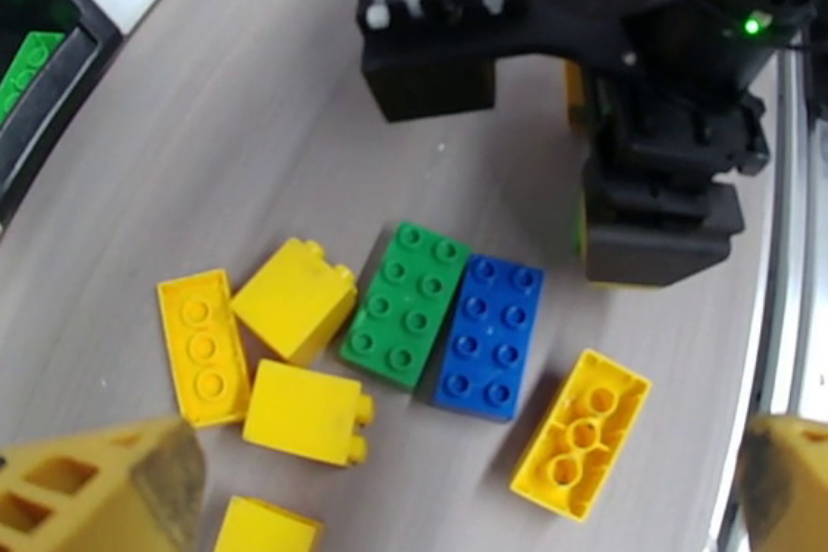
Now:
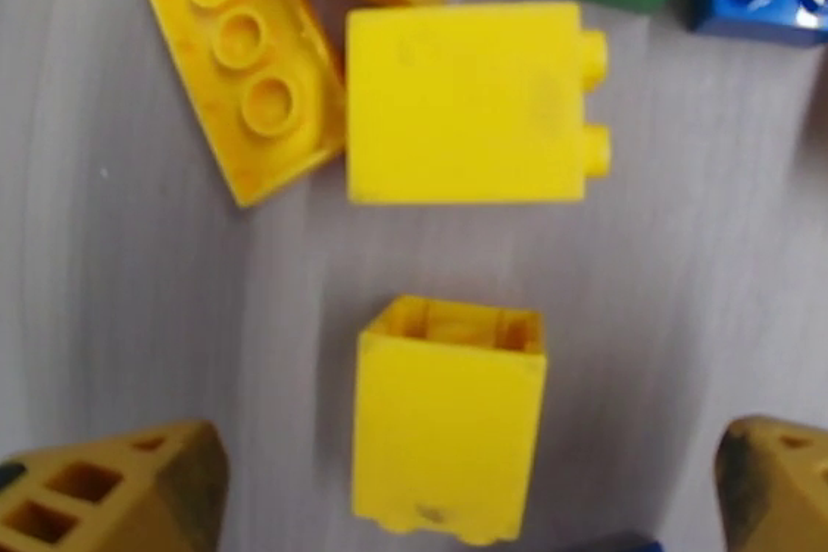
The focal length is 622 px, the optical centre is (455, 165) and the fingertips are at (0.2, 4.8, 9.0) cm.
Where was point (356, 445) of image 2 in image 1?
[217, 546]
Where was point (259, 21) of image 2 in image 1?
[216, 342]
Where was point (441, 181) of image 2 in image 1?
[284, 442]
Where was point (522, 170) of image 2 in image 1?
[320, 447]
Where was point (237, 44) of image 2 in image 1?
[202, 349]
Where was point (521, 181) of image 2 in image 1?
[318, 451]
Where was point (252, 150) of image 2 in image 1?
[197, 403]
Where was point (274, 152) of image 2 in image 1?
[209, 408]
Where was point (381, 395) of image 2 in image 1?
[236, 525]
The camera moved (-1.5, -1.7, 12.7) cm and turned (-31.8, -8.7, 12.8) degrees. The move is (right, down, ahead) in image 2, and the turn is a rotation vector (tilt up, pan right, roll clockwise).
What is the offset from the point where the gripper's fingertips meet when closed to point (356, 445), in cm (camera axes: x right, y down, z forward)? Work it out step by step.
In image 1: (217, 546)
Lens distortion: too large to triangulate
Depth by eye ≈ 10.2 cm
Right of the camera ≈ -1.8 cm
Down from the camera ≈ 5.0 cm
Offset = (right, down, depth) − fingertips = (-1.8, 5.0, 10.2) − (0.2, 4.8, 9.0) = (-2.0, 0.2, 1.2) cm
If I closed now, would that point be between the fingertips? maybe
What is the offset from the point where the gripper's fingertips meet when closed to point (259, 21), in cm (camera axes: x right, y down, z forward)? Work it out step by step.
In image 1: (216, 342)
Lens distortion: too large to triangulate
Depth by eye ≈ 12.2 cm
Right of the camera ≈ -4.1 cm
Down from the camera ≈ -3.0 cm
Offset = (right, down, depth) − fingertips = (-4.1, -3.0, 12.2) − (0.2, 4.8, 9.0) = (-4.3, -7.8, 3.2) cm
If I closed now, would that point be between the fingertips? no
